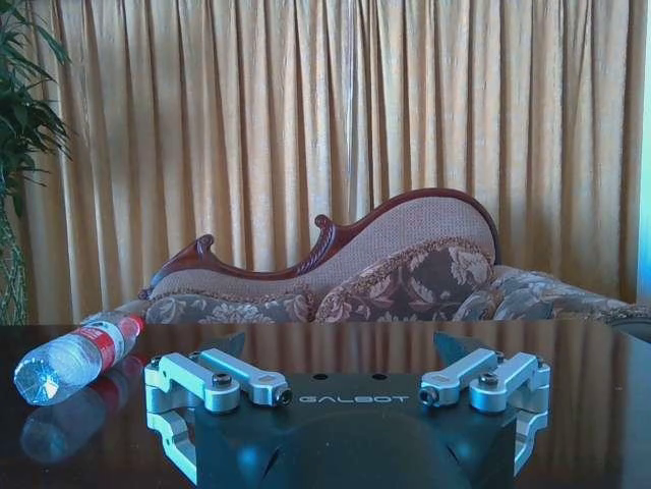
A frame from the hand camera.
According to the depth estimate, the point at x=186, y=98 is 2.39 metres from the camera.
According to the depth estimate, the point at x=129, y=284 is 2.53 metres from the camera.
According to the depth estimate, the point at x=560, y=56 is 2.26 metres from the camera.
